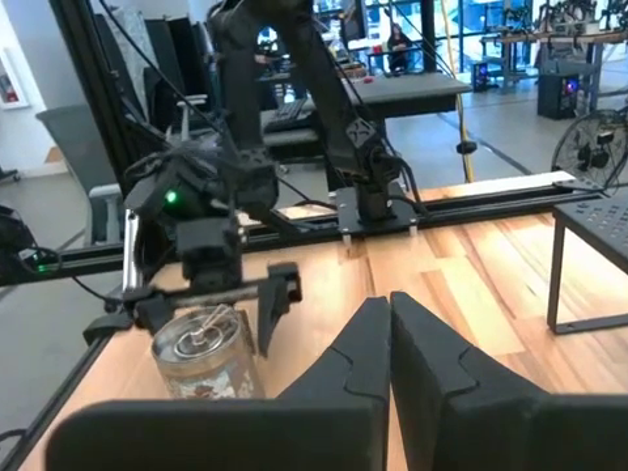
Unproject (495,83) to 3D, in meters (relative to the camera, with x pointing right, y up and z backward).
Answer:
(2.366, 1.987, -5.335)

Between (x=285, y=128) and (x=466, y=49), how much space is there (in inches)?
186.33

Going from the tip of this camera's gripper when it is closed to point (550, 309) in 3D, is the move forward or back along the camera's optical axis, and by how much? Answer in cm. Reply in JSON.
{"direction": "forward", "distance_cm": 30.5}

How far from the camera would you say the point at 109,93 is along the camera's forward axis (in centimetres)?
61.2

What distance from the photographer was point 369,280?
569 mm

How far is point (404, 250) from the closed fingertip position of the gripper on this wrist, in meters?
0.529

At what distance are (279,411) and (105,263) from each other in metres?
0.777

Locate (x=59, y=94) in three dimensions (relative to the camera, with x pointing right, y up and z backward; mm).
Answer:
(-2624, 1459, -4619)

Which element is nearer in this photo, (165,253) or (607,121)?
(165,253)

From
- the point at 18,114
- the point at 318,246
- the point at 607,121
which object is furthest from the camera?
the point at 18,114

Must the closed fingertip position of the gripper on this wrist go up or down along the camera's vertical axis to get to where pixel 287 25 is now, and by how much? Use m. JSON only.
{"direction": "up", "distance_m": 0.267}

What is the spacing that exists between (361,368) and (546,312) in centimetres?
45.9

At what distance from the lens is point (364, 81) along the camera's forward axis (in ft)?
4.859

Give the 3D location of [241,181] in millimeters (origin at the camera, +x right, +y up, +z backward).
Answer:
(-83, 63, -502)

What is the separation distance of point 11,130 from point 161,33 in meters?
1.907

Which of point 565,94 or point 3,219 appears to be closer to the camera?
point 3,219

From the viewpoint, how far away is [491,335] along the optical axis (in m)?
0.430

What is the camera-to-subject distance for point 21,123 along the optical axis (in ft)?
15.691

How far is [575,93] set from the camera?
14.354 ft

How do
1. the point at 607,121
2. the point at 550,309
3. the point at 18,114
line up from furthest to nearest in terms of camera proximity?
the point at 18,114
the point at 607,121
the point at 550,309

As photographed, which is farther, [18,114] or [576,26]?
[18,114]

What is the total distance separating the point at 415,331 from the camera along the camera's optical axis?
81 millimetres

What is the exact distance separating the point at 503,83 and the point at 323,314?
18.845ft

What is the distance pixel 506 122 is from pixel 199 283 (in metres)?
5.079

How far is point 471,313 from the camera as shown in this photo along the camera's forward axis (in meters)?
0.469

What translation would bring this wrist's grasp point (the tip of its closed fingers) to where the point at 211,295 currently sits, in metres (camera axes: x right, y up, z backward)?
(-0.125, -0.043, -0.343)

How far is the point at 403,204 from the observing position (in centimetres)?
71.6
